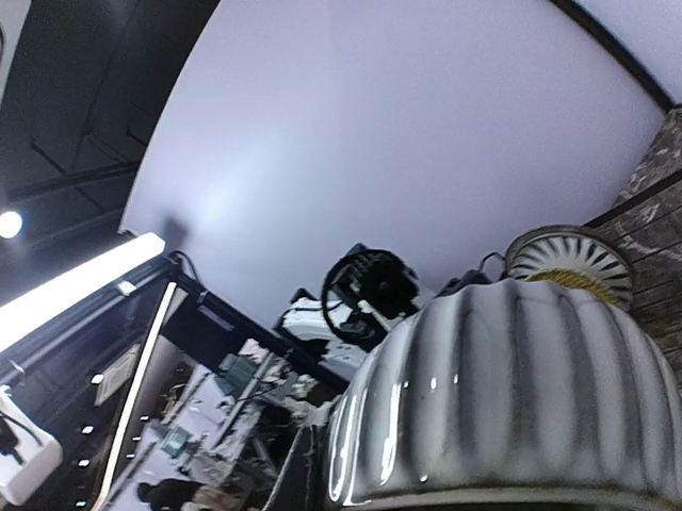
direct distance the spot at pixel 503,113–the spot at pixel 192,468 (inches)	138.9
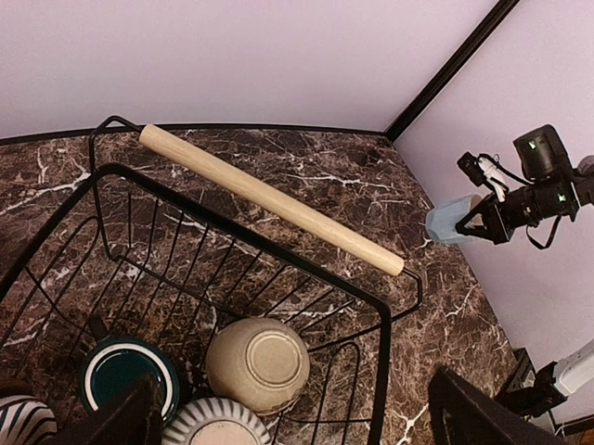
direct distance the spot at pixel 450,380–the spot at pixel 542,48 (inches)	32.7
